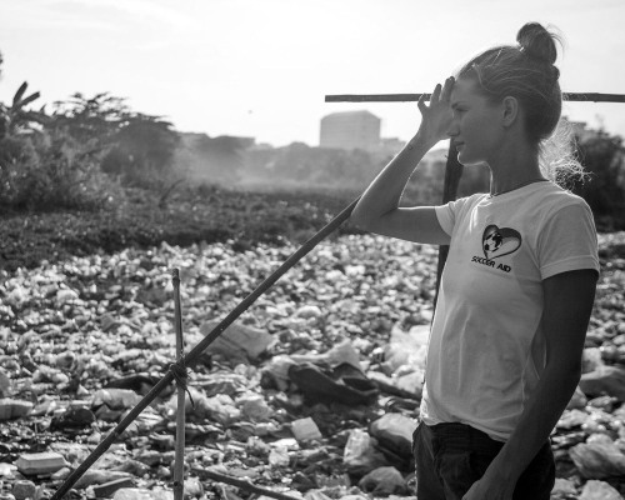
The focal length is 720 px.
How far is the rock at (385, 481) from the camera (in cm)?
288.9
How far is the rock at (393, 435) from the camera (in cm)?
313.5
